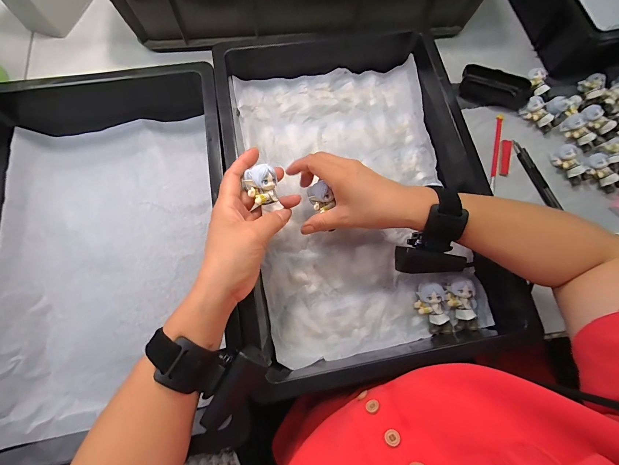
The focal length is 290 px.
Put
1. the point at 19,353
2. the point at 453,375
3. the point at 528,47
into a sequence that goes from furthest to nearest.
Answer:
1. the point at 528,47
2. the point at 19,353
3. the point at 453,375

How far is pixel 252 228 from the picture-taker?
0.245m

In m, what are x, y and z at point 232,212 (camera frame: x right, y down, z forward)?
(-0.068, -0.017, 0.252)

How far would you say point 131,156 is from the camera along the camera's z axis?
417 mm

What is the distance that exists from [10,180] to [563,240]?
0.650 m

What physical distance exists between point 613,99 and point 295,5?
20.70 inches

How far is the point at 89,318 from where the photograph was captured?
1.169ft

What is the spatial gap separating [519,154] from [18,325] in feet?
2.418

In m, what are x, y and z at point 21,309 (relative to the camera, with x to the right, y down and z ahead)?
(-0.352, 0.095, 0.350)

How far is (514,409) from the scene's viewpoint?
19.6cm

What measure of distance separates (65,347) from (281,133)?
397mm

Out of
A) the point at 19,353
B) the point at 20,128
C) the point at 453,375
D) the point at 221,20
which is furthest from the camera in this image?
the point at 221,20

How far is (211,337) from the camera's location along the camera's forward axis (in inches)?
9.29

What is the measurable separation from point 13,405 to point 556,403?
52.3cm

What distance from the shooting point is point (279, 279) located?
14.16 inches

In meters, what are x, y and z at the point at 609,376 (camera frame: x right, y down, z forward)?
(0.223, 0.107, 0.209)

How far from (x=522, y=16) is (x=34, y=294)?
88.1 cm

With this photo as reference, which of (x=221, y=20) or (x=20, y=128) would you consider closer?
(x=20, y=128)

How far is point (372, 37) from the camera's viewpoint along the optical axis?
446 mm

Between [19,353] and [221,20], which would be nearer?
[19,353]

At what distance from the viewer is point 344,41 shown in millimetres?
458

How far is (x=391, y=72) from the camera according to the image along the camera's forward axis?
46.5cm

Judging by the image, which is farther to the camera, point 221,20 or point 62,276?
point 221,20
